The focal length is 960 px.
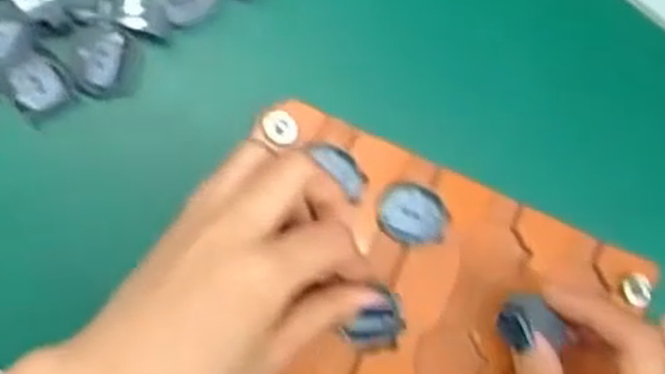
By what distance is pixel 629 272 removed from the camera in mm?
417

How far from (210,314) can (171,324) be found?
0.01 metres

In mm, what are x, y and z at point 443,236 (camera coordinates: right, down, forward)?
(47, 21, 409)

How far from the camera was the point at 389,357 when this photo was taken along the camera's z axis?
0.40 metres

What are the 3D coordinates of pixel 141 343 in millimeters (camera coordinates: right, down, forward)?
(-67, 55, 336)

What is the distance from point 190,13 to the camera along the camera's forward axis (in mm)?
394

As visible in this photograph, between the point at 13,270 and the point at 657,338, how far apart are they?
26.0cm

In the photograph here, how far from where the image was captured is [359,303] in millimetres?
377

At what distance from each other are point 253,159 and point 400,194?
0.07 m

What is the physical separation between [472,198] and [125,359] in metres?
0.16

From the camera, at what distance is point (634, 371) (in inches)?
13.88

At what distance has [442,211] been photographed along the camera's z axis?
0.41 meters

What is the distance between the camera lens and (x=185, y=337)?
1.104 ft

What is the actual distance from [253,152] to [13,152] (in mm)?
108

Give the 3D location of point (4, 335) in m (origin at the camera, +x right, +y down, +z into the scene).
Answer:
(-0.138, 0.063, 0.406)

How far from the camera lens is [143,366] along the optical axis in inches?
13.21

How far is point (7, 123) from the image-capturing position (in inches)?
15.74
